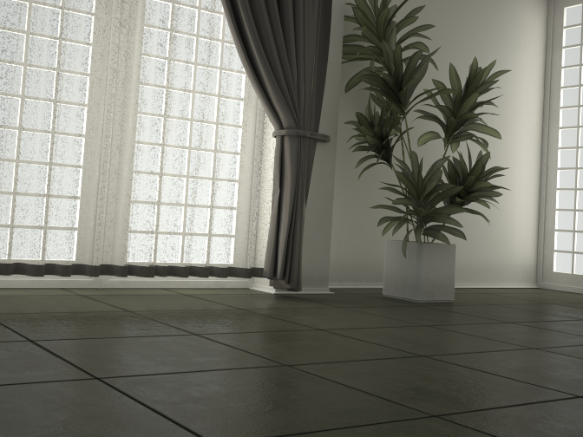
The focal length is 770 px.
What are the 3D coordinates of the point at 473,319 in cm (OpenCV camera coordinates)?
(92, 51, 394)

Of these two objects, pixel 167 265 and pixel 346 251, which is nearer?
pixel 167 265

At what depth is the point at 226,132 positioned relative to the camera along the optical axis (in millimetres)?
4328

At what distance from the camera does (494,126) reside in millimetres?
6147

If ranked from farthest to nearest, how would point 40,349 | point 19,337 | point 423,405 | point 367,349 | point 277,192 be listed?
point 277,192, point 367,349, point 19,337, point 40,349, point 423,405

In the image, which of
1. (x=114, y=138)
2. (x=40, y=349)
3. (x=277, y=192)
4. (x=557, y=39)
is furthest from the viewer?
(x=557, y=39)

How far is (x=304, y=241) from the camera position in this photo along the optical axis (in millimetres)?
4708

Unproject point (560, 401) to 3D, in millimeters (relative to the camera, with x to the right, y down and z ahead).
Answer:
(735, 500, 2154)

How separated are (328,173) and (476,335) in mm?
1740

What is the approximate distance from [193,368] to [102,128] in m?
1.94

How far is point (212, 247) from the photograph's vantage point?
431 centimetres

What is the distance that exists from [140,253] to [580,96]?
4.03m

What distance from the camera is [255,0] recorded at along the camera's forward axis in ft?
13.5

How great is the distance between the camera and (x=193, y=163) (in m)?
4.12

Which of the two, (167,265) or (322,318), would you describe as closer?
(322,318)

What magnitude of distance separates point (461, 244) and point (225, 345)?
143 inches

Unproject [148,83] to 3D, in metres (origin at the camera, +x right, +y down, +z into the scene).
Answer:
(-0.76, -0.72, 4.04)

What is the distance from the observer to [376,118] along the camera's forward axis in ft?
16.2

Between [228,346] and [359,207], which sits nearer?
[228,346]

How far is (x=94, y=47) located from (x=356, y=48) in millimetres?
1842

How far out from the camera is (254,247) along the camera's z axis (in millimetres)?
4476

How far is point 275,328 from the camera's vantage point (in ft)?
10.4

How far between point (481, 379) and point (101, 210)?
2164 mm
